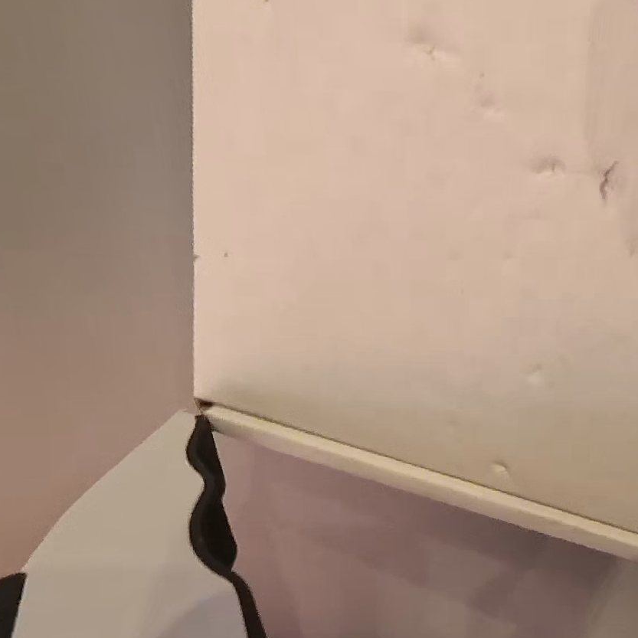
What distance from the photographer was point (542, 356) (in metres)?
0.100

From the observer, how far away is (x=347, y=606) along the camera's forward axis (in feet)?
0.676

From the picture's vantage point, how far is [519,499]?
108mm

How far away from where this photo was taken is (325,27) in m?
0.105

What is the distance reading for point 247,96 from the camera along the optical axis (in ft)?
0.373

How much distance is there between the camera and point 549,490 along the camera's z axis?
0.105 meters

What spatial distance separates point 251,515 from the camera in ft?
0.661

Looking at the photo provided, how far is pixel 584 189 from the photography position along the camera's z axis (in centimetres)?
9.2

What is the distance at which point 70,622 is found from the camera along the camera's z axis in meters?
0.079
